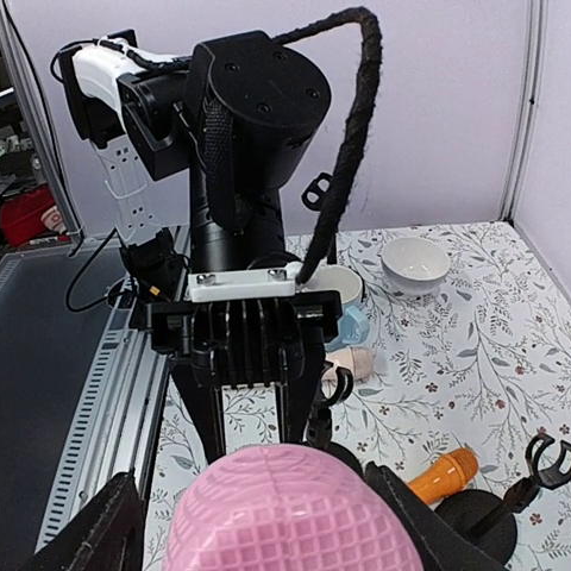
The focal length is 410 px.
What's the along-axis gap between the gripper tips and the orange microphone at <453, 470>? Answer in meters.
0.189 m or so.
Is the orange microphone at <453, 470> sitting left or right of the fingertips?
The answer is right.
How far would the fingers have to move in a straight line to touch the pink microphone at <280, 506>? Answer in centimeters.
Around 4.0 cm to the pink microphone at <280, 506>.
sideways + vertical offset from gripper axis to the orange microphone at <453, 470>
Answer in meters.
Go 0.231 m to the right and 0.261 m down.
